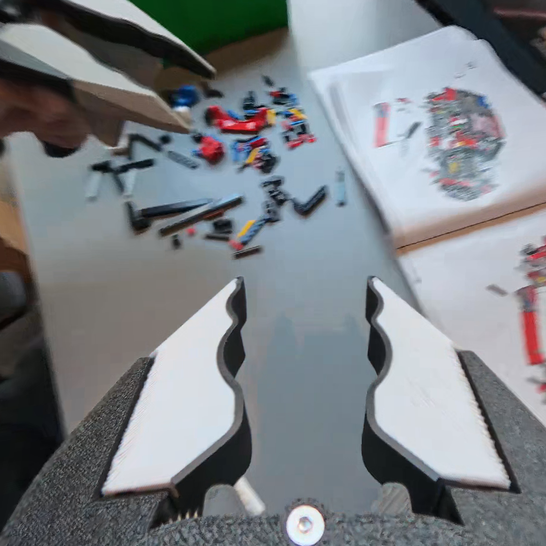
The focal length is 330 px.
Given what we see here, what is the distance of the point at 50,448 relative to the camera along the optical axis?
15.17 inches

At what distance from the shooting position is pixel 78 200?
1.451ft

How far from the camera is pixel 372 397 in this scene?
74 mm

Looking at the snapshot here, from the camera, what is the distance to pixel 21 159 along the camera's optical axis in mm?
497

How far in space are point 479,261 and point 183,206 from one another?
0.310 m

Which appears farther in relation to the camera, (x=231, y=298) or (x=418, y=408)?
(x=231, y=298)

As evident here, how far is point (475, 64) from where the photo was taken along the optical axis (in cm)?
38.0

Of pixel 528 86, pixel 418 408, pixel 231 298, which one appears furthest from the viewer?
pixel 528 86

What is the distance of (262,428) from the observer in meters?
0.272

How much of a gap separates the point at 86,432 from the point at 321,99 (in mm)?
440

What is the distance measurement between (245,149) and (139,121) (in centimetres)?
18.6

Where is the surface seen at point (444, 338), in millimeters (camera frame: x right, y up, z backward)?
(52, -20, -93)

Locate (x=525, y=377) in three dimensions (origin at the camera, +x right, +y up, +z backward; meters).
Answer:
(0.205, -0.085, -0.236)

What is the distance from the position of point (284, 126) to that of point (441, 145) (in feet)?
0.602

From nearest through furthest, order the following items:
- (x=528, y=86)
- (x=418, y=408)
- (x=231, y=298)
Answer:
(x=418, y=408) < (x=231, y=298) < (x=528, y=86)

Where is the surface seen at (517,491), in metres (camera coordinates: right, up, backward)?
(0.045, -0.040, -0.051)

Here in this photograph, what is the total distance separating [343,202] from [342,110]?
11.2 centimetres

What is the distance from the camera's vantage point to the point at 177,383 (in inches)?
3.25

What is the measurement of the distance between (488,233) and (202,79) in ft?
1.348

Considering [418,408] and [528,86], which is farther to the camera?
[528,86]

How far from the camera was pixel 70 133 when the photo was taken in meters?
0.293

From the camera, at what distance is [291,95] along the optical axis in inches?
17.12
